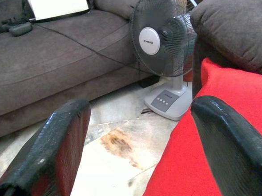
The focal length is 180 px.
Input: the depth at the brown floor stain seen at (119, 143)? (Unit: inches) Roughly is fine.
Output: around 31 in
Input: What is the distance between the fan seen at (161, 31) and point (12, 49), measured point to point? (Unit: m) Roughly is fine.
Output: around 0.58 m
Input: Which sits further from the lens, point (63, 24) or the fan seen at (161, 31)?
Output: point (63, 24)
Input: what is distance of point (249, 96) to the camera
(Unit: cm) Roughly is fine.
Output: around 32 cm
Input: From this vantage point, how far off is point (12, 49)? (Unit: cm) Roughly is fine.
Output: around 70 cm
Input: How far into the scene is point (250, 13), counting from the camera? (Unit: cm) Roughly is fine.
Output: around 34 cm
